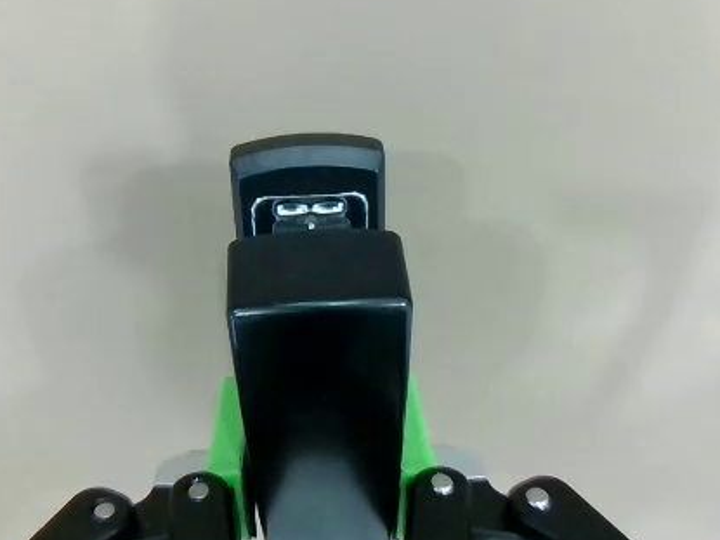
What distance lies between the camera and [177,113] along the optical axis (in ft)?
0.515

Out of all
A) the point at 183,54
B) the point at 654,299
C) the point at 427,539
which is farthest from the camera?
the point at 654,299

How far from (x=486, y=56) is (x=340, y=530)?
124 mm

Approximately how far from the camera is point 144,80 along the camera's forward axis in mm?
151

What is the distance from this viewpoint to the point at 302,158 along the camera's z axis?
115 millimetres

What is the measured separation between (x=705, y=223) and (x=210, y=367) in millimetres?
180

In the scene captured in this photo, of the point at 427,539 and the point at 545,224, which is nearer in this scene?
the point at 427,539

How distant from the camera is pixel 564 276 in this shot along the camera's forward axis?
204 mm

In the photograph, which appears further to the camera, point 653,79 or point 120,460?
point 120,460

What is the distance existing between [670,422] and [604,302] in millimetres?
90

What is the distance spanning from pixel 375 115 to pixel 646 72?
8.5 cm

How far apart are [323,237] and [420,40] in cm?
7.8

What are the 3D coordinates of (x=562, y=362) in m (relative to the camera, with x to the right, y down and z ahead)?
(0.075, 0.034, 0.224)

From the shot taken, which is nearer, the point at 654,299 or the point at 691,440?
the point at 654,299

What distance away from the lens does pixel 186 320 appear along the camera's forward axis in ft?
0.626

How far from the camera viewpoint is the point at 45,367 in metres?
0.192

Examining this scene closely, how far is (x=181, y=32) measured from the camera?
146 millimetres

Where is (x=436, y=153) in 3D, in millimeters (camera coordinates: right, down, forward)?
(22, -33, 175)

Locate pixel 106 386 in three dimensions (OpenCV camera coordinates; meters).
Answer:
(-0.085, 0.040, 0.200)

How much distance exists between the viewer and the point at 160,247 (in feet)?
0.580

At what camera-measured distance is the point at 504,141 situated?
0.578ft

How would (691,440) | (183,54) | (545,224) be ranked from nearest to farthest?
(183,54) < (545,224) < (691,440)

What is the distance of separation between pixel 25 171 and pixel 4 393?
0.288 ft
